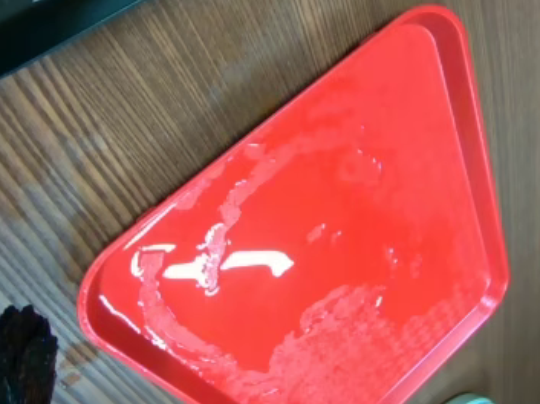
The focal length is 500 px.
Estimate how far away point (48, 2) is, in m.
0.202
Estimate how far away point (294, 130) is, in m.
0.306
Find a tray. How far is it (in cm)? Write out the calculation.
Pixel: (294, 289)
Edge pixels: (172, 391), (485, 146)
Apparent size = √((485 − 172)² + (391 − 146)²) = 397 px
Real size ≈ 30.1 cm
Depth = focal length × real size ÷ apparent size = 500 × 30.1 ÷ 397 = 37.9 cm
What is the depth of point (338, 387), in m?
0.472
